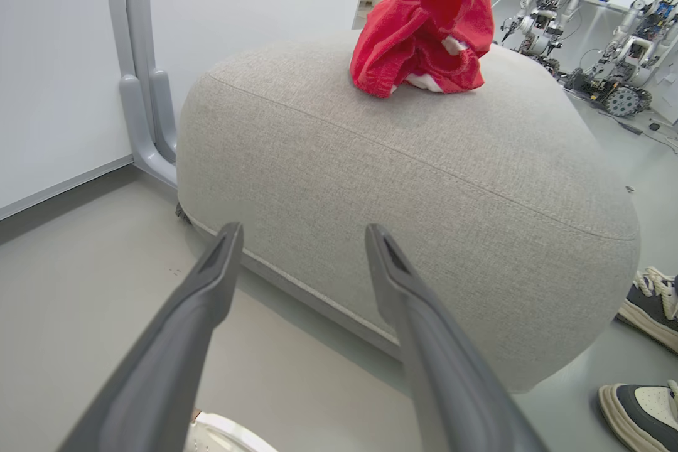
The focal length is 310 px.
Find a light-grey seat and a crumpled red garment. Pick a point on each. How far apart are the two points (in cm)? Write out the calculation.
Light-grey seat: at (395, 169), depth: about 29.7 cm
Crumpled red garment: at (418, 47), depth: about 32.2 cm
Offset in the image plane: about 13.8 cm
Depth offset = 32.2 - 29.7 = 2.5 cm
Distance = sqrt(offset in the image plane^2 + depth offset^2) = sqrt(13.8^2 + 2.5^2) = 14.0 cm
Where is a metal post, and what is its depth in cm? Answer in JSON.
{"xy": [145, 100], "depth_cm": 61.4}
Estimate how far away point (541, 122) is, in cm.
35.1
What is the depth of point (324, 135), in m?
0.321
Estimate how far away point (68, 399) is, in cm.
36.5
